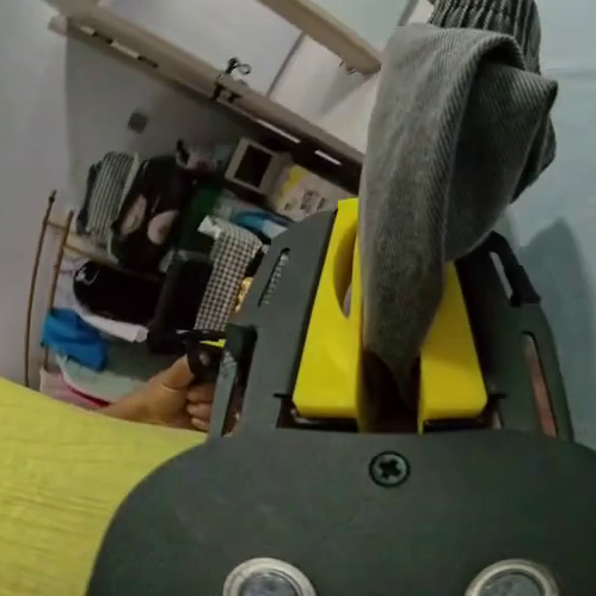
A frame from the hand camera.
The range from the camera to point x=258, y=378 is 7.6 cm.
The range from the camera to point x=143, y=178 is 136.7 cm.
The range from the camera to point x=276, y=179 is 158.4 cm.
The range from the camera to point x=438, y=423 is 6.3 cm.
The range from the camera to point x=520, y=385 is 5.9 cm.
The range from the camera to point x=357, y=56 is 186.5 cm.
